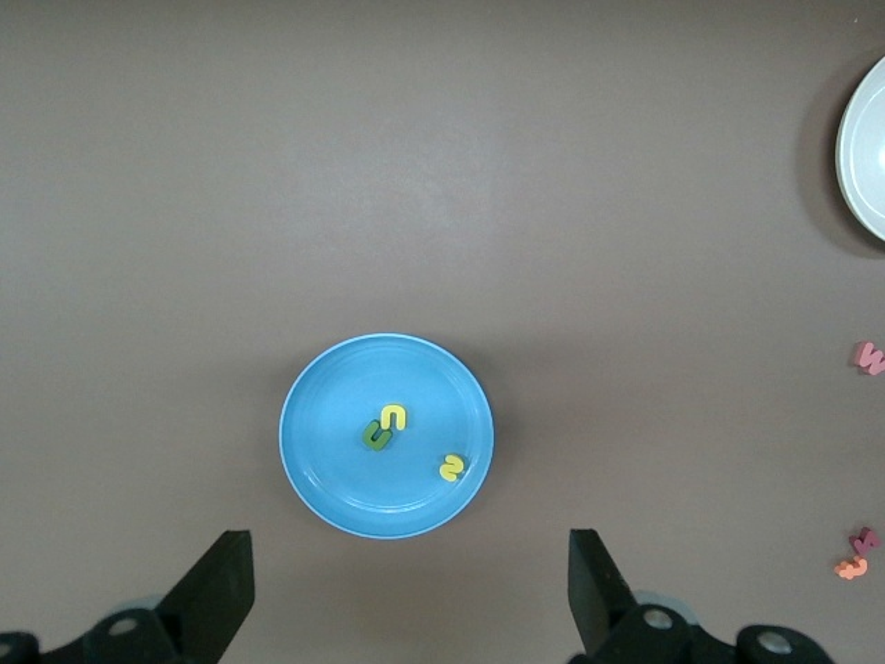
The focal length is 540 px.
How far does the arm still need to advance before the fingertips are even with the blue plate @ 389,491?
Roughly 350 millimeters.
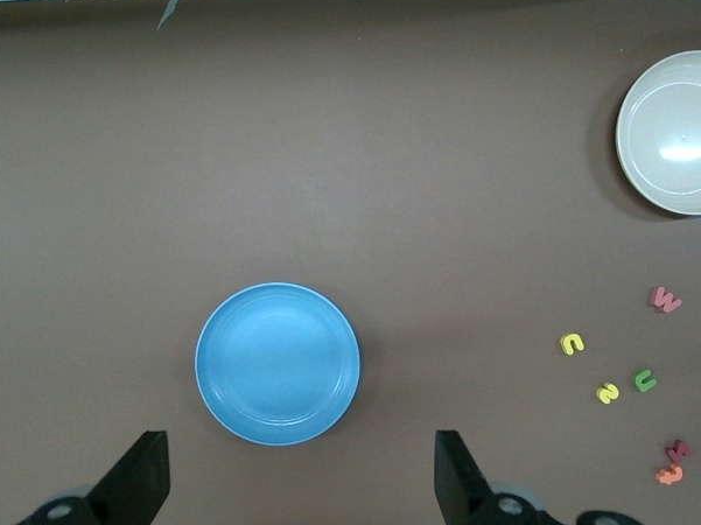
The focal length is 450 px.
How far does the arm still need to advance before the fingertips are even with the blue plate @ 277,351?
Roughly 393 millimeters.
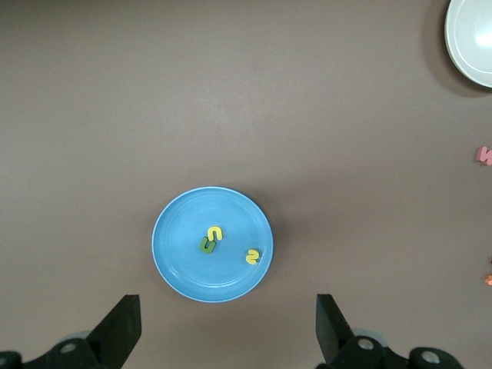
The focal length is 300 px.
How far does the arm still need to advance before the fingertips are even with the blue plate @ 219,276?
Roughly 342 millimeters.
